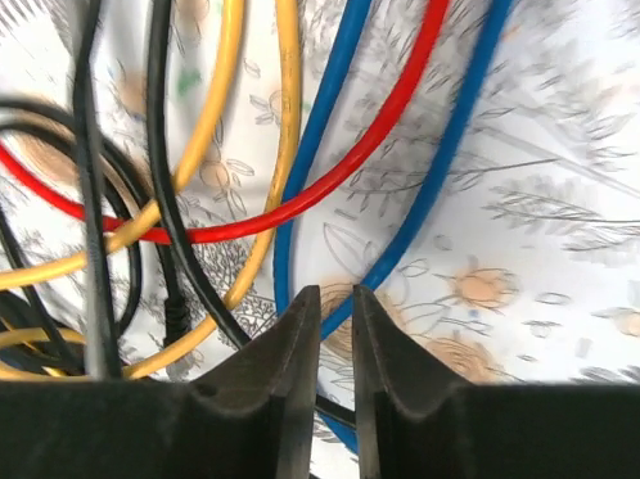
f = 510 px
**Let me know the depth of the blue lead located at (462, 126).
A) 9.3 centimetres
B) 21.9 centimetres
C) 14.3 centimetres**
C)

